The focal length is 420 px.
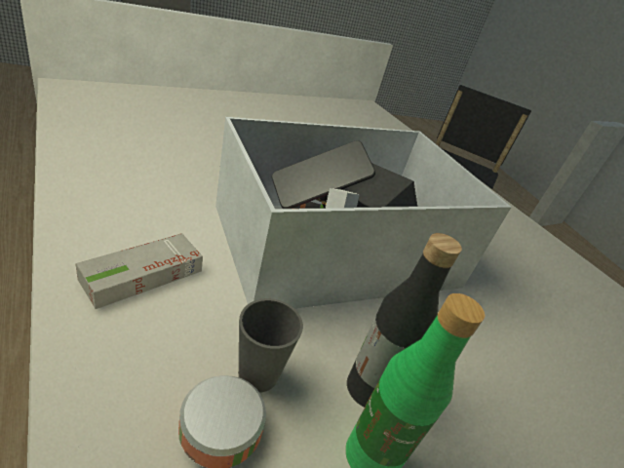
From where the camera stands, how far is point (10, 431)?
1.226m

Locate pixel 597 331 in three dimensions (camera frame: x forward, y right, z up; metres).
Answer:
(0.712, 0.488, -0.166)

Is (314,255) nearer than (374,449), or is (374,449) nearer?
(374,449)

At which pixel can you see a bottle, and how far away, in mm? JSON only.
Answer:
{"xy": [403, 316], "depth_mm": 412}

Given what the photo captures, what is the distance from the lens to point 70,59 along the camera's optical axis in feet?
3.346

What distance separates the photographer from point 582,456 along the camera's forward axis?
506 mm

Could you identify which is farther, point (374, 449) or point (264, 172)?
point (264, 172)

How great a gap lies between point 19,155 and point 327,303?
245.9 cm

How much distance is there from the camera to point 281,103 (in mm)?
1253

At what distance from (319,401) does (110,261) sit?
320 millimetres

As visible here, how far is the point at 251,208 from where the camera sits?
545mm

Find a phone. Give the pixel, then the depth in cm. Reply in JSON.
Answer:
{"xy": [323, 175], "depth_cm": 65.0}

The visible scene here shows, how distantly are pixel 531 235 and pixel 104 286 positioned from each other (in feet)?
2.842

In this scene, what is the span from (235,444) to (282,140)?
47.9 centimetres

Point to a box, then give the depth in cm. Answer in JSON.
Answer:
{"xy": [137, 269], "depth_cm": 54.4}

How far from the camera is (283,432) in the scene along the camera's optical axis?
0.446 meters

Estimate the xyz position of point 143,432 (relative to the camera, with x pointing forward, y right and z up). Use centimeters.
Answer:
(41.4, -16.7, -19.7)

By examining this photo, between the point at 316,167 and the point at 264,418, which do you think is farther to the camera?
the point at 316,167

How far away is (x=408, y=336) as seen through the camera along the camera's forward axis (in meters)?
0.416

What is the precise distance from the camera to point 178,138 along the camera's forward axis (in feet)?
3.036
